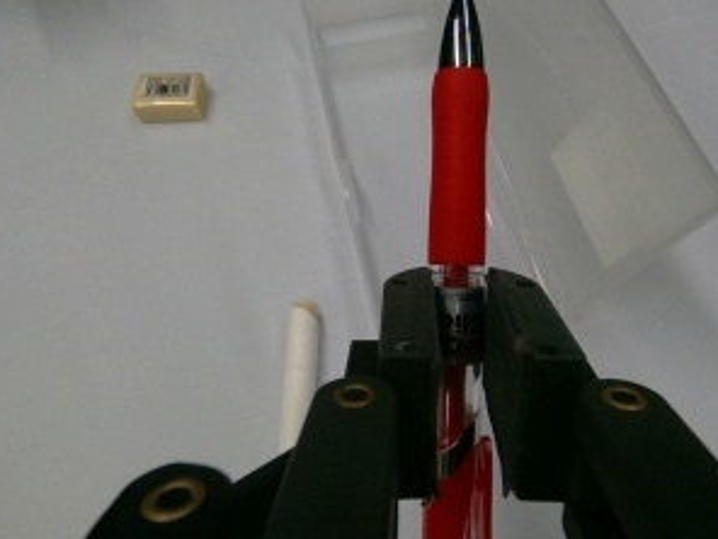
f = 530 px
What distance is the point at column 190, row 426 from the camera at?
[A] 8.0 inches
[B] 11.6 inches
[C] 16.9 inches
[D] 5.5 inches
A

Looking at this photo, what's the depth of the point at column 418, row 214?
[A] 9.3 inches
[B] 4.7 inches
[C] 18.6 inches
A

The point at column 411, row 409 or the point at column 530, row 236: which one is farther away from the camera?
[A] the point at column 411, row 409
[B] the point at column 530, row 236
B

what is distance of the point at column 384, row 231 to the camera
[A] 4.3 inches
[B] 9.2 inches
B

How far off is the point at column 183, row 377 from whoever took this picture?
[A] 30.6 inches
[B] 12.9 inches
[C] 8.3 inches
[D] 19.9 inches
C

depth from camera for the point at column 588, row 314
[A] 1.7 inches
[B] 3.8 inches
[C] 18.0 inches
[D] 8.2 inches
D

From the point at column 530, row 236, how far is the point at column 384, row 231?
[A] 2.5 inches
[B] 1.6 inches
A

